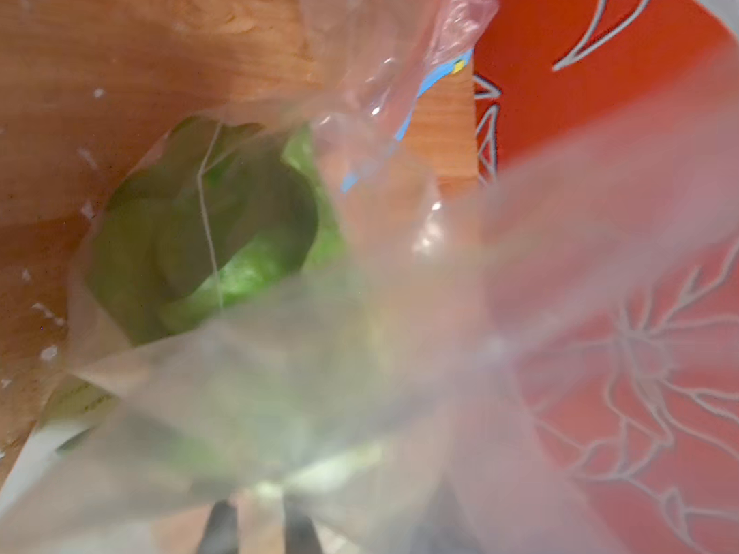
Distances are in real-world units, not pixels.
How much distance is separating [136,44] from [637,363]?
55.3 centimetres

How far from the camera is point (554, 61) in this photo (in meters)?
0.599

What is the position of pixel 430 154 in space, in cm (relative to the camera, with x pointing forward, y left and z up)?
(46.0, -5.2, 11.0)

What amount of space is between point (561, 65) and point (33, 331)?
615 millimetres

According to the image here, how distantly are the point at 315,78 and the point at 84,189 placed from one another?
0.177 metres

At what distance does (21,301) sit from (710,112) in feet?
2.051

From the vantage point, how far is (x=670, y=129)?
1.824 ft

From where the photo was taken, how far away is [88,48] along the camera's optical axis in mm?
162

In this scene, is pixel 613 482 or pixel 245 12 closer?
pixel 245 12

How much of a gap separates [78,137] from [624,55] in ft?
1.919

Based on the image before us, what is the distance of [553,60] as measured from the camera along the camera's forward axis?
1.964ft

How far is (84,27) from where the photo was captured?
0.529 feet

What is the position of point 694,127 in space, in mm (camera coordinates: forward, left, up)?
(546, -315, 143)

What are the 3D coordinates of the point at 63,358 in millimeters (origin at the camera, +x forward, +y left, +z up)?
(158, 119, -30)

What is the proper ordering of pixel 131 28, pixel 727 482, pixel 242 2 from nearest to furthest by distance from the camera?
pixel 131 28 → pixel 242 2 → pixel 727 482

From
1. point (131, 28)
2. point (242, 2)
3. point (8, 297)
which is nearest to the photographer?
point (8, 297)

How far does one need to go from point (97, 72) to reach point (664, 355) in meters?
0.579

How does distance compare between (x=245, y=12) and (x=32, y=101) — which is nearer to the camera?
(x=32, y=101)

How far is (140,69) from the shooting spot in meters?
0.184

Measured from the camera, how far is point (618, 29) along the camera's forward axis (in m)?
0.567

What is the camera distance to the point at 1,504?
140mm

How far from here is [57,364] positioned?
0.156m

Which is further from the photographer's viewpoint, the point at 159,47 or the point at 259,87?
the point at 259,87
